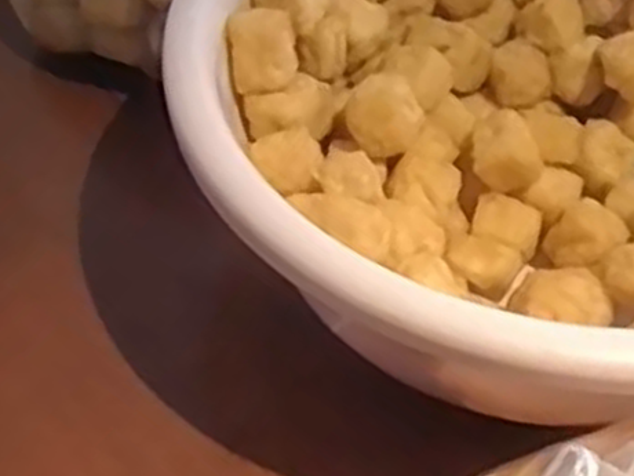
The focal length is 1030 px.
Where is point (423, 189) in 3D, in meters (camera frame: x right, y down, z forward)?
(0.049, -0.022, 0.472)

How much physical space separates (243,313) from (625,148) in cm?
22.3

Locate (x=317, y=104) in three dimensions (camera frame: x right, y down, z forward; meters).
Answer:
(0.000, -0.061, 0.477)

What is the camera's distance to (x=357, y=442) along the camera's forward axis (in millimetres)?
441

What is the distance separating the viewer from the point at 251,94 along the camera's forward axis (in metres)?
0.466

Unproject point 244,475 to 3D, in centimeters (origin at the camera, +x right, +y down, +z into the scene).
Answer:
(-3.1, 10.2, 44.0)

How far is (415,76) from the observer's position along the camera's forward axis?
497 millimetres

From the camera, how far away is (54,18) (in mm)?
579

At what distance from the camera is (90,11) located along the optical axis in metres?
0.556

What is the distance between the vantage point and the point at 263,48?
461 mm

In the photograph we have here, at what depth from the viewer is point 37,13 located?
1.911 ft

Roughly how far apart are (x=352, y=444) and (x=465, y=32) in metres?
0.218

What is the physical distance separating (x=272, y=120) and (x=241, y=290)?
0.560 feet

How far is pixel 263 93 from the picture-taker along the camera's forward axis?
1.534 ft

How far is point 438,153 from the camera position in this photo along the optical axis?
494 mm
